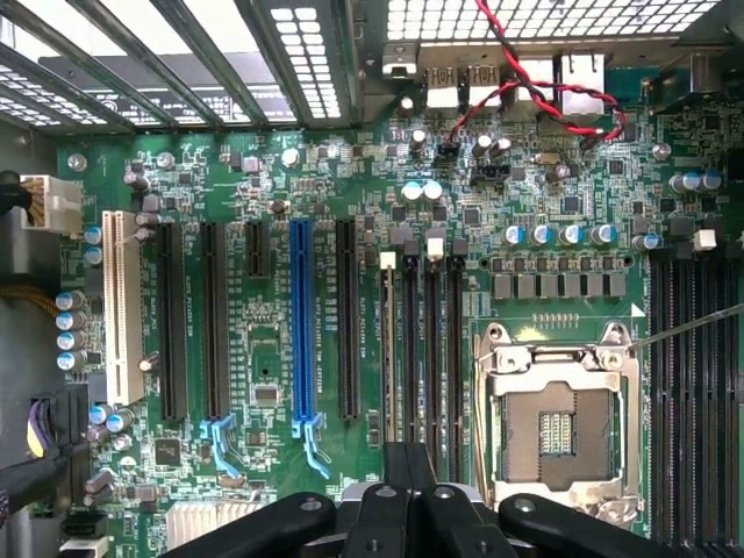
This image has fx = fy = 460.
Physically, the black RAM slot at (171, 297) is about 0.089 m in length.
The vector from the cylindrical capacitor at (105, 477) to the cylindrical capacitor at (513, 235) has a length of 0.219 m.
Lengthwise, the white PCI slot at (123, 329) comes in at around 0.084 m.
